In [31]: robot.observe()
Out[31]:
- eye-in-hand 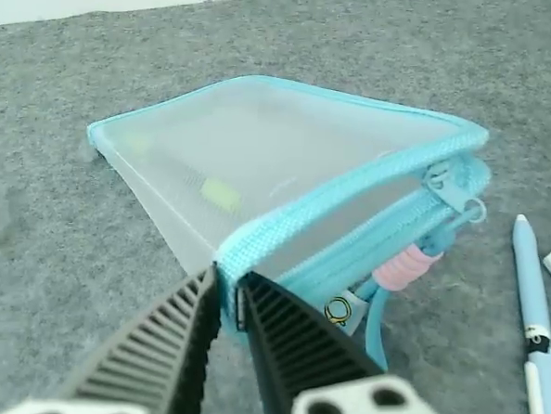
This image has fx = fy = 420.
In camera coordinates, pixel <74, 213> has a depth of 23.5 centimetres.
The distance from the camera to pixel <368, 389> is 7.4 centimetres.
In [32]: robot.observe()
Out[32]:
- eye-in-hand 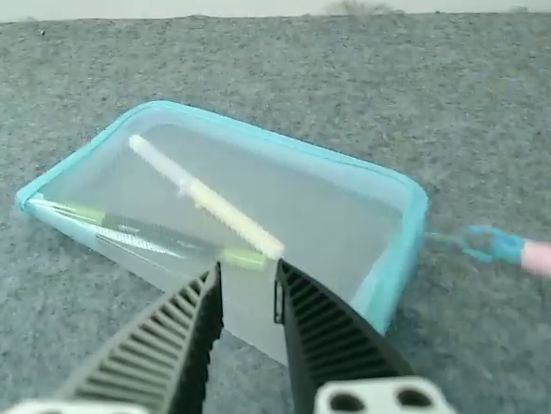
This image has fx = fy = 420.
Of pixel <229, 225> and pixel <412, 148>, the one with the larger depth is pixel <412, 148>.
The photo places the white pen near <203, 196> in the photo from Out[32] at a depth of 22.5 centimetres.
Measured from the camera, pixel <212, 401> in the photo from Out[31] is 18.3 centimetres away.
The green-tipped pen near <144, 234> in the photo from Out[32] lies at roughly 21.3 centimetres from the camera.
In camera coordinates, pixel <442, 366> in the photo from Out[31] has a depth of 18.7 centimetres.
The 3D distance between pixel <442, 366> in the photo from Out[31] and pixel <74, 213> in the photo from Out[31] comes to 20.4 centimetres.
